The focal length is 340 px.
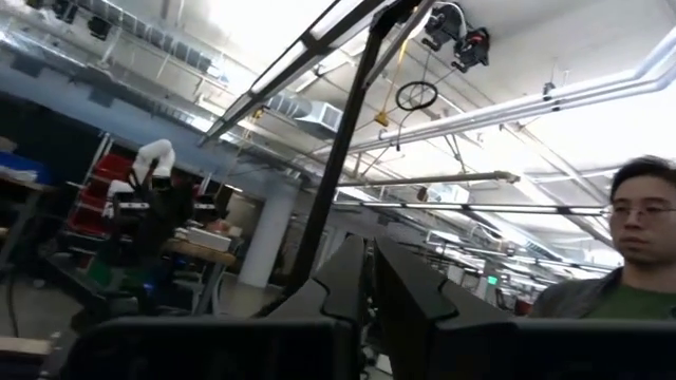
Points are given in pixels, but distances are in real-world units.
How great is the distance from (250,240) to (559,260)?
180.39 inches

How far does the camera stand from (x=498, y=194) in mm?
4744

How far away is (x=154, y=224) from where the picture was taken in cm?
61.5

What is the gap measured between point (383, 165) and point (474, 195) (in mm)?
1389

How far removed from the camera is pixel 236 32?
329.3 centimetres

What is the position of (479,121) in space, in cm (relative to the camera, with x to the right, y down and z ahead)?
(125.8, -65.1, 309.7)

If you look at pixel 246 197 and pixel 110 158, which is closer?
pixel 110 158

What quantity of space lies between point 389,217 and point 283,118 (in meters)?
2.21

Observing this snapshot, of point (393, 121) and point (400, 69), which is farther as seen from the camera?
point (393, 121)

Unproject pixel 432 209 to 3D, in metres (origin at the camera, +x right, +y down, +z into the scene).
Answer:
(1.411, 0.245, 5.248)

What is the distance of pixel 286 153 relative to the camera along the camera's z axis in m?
5.38

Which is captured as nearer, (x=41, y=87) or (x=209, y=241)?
(x=209, y=241)

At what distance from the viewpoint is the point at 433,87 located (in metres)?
3.15

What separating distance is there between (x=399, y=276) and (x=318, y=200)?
78.4cm

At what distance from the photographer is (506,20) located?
237.6 centimetres

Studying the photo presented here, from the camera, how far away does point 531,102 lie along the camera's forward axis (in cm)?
263.7

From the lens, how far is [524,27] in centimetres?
237.9

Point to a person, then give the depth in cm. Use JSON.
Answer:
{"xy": [623, 243], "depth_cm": 73.9}
